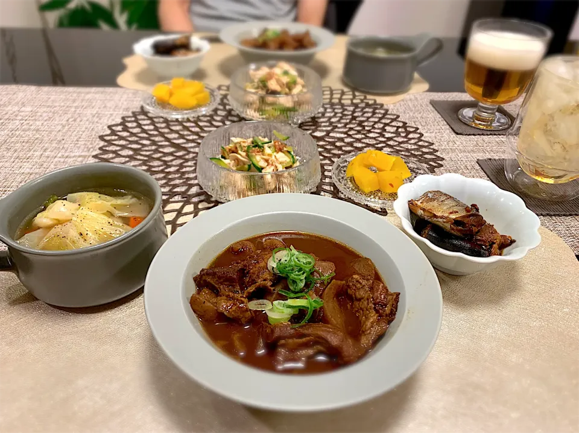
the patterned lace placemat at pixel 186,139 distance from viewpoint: 61.4 cm
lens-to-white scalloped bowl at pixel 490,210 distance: 45.5 cm
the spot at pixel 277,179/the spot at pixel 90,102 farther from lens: the spot at pixel 90,102
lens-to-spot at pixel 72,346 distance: 36.9 cm
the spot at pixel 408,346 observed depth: 31.6 cm
